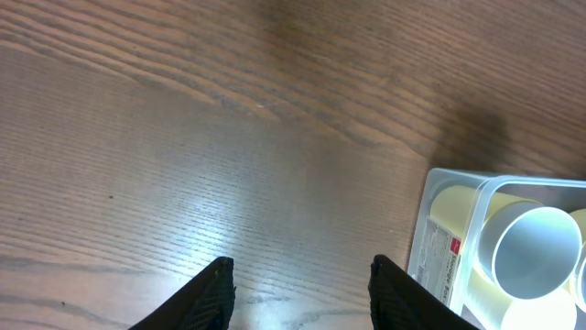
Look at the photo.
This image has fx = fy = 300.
What's the horizontal offset of the cup at column 536, row 252 from the tool tip in this view? Say it as you would aloud. right twenty centimetres
How far ahead of the fingertips, along the gripper's axis, is the cup at column 536, row 252? Say it as you would aloud. eleven centimetres
